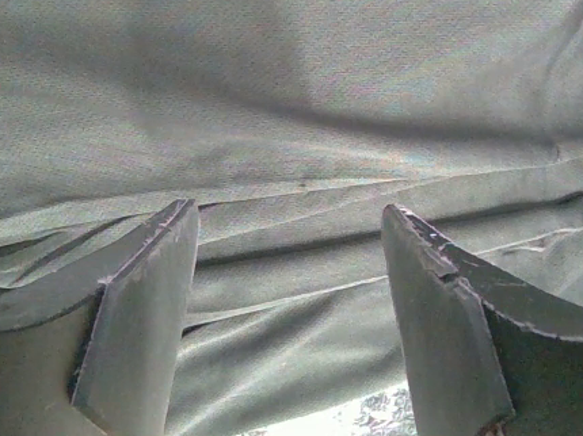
What is the fingertip distance to the cloth @ (506, 73) (inches)? Tell me briefly. -> About 4.9 inches straight-line.
